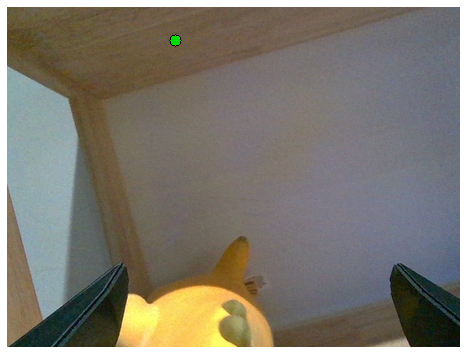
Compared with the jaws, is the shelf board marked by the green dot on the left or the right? Confirmed: left.
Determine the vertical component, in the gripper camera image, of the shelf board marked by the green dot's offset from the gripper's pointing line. Estimate: 5.1 centimeters up.
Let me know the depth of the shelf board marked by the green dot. 32.5 centimeters.
